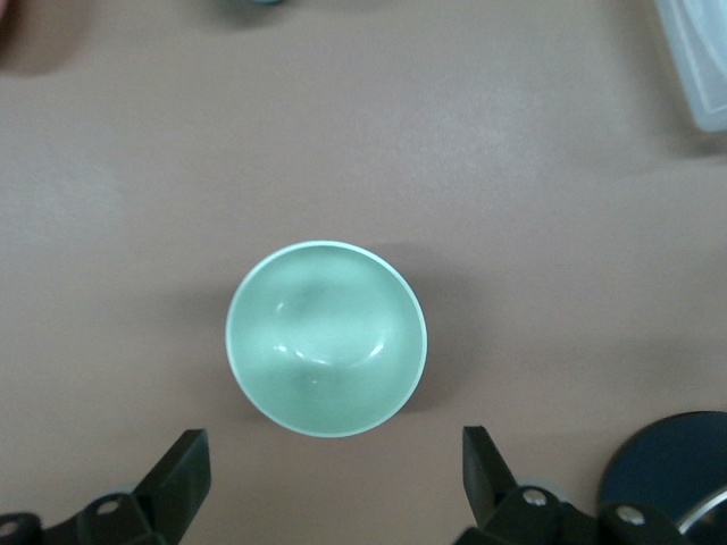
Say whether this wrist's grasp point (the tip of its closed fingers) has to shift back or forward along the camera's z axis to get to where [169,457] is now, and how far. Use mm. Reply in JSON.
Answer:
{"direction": "back", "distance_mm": 36}

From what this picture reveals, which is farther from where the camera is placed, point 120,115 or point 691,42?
point 120,115

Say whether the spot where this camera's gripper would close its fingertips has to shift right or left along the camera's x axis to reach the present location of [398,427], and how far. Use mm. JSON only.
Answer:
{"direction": "right", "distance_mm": 36}

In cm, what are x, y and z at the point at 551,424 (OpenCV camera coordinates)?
(14.4, 11.7, 34.0)

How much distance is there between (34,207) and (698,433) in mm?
526

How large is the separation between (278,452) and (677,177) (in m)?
0.368

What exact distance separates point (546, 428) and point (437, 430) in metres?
0.084

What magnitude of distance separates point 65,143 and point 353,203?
0.764ft

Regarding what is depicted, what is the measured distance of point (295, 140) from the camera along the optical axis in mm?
327

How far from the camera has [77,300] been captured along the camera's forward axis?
1.177 ft

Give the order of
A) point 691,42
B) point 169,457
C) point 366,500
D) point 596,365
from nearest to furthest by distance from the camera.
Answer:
point 169,457 < point 691,42 < point 596,365 < point 366,500

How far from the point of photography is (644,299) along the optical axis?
321 millimetres

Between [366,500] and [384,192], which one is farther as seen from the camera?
[366,500]

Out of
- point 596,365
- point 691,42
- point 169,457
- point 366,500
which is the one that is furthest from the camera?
point 366,500

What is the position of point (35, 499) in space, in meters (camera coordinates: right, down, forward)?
(-0.293, 0.200, 0.387)

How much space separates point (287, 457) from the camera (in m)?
0.363

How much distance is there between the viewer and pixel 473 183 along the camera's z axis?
320 millimetres

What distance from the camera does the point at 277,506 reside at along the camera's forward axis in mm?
369

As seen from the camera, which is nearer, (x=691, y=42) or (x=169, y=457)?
(x=169, y=457)

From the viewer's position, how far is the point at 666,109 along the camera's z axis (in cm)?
30.2

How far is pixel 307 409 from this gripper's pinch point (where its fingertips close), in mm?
167

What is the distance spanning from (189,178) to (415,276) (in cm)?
18.9

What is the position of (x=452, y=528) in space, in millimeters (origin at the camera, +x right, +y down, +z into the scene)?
(71, 209, 359)

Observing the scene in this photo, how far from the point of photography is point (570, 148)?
12.26 inches

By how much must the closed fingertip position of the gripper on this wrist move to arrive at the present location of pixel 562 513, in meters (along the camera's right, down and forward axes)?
(0.056, -0.004, -0.063)

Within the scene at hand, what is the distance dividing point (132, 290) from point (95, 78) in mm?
165

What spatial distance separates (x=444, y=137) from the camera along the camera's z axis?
12.52 inches
